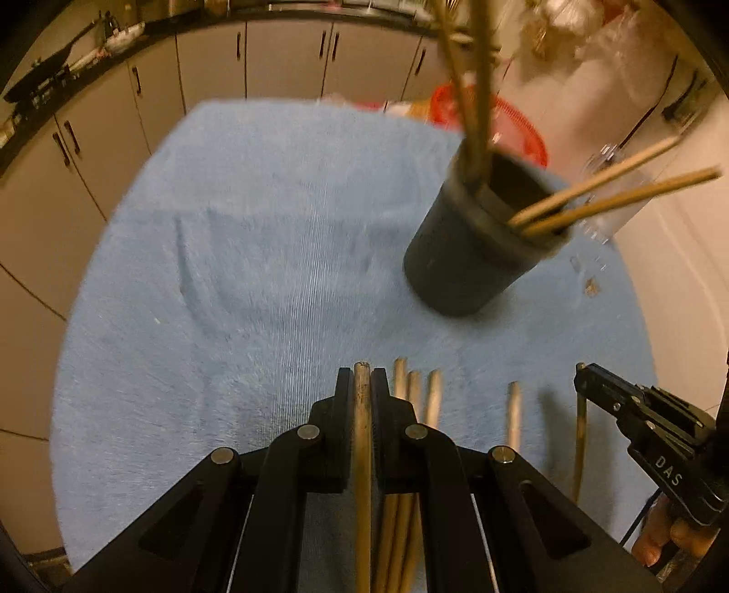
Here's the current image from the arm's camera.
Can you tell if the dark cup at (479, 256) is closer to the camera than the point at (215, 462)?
no
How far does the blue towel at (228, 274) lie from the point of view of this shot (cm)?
I'd say 18.0 cm.
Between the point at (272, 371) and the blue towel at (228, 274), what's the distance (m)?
Roughly 0.076 m in a straight line.
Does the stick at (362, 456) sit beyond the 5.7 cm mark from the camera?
yes
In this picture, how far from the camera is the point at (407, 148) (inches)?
Maybe 11.5 in.
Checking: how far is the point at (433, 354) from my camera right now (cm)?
Close to 18.6 cm.
